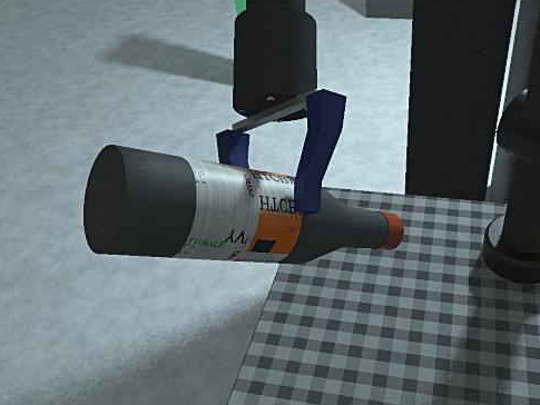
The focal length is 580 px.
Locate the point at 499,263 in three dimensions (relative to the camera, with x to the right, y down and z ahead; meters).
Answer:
(0.258, 0.069, 0.634)

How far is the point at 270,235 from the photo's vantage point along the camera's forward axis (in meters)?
0.357

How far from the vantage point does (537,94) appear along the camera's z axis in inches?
20.20

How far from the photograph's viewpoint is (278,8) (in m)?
0.388

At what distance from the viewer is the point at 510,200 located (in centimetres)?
61.0

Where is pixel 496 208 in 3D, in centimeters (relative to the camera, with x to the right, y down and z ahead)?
(29.6, 0.8, 73.8)

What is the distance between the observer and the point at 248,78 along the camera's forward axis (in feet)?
1.266

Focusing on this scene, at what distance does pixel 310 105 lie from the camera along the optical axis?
360 mm

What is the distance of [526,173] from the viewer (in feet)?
1.863

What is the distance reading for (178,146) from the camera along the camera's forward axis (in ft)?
7.909

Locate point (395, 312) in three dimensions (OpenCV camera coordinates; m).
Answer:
(0.138, 0.121, 0.628)

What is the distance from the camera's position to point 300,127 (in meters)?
2.426

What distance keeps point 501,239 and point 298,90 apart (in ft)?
1.240
